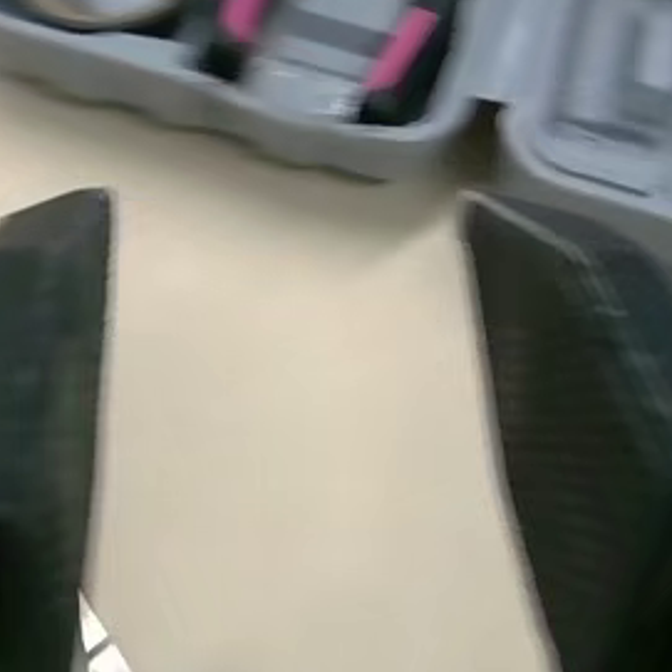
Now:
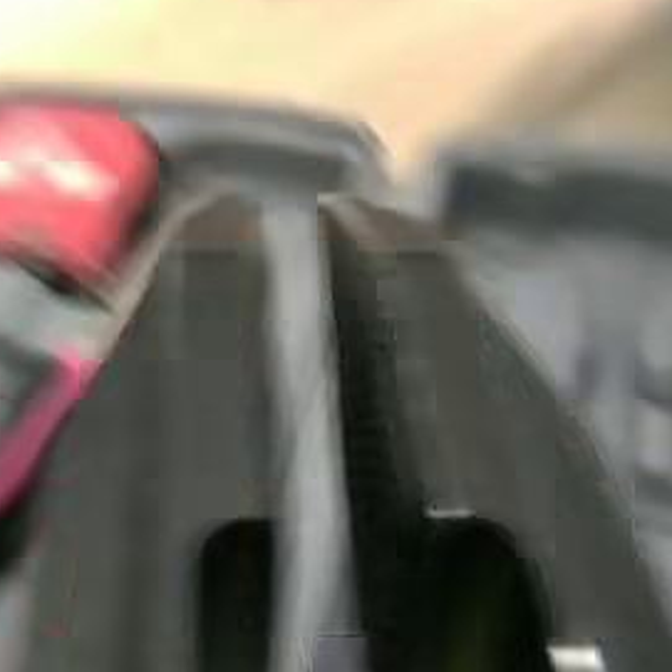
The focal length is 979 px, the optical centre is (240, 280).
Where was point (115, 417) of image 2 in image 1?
on the gripper
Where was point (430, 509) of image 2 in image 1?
on the gripper
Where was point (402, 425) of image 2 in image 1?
on the gripper
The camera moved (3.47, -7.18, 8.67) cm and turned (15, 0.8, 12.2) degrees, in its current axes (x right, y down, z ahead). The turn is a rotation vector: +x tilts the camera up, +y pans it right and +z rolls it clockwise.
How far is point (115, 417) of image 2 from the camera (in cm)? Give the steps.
Match in image 1: it moves with the camera, so can't triangulate
Estimated depth ≈ 6.5 cm
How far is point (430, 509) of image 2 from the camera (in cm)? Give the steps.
Match in image 1: it moves with the camera, so can't triangulate
Estimated depth ≈ 6.0 cm
